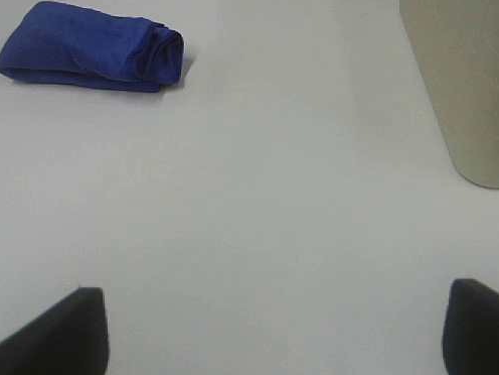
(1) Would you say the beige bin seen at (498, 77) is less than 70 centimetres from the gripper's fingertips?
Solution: yes
